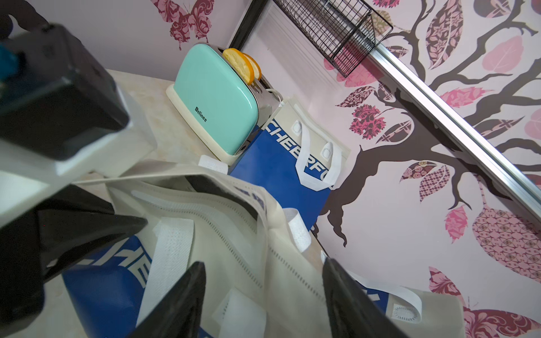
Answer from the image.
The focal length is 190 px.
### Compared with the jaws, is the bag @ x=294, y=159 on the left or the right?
Right.

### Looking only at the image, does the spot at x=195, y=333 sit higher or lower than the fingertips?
Lower.

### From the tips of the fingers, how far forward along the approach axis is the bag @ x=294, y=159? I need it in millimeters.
297 mm.

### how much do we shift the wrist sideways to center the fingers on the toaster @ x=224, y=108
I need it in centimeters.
9.9 cm to the left.

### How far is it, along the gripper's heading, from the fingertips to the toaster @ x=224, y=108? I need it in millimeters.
402 mm.

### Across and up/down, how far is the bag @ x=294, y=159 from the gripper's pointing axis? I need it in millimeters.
60 mm to the right; 83 mm down.

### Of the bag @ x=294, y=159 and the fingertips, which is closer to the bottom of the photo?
The fingertips.

